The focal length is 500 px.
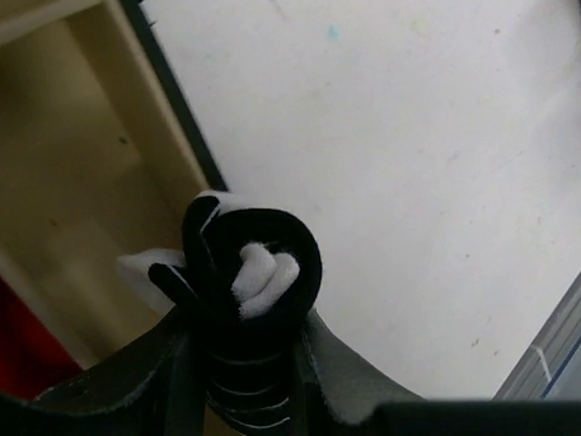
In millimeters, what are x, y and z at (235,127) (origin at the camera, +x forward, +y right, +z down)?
(207, -23, -37)

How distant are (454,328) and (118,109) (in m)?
0.286

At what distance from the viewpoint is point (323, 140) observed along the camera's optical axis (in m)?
0.239

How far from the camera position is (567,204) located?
42.1 centimetres

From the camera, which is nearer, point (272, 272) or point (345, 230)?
point (272, 272)

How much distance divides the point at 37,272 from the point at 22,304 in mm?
27

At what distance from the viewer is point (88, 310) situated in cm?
18.1

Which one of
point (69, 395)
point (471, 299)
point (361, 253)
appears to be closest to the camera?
point (69, 395)

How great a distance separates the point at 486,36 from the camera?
0.968ft

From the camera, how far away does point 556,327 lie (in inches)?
18.60

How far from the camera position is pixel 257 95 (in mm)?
210

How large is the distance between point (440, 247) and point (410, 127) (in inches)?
3.48

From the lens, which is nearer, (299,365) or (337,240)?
(299,365)

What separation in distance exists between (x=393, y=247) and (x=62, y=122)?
0.194m

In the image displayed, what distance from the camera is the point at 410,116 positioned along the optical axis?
0.894 feet

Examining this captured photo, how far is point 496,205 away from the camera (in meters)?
0.352

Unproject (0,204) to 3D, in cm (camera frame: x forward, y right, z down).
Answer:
(15.5, -9.3, -0.5)

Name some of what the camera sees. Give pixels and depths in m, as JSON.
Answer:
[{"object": "black sock", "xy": [248, 257], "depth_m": 0.120}]
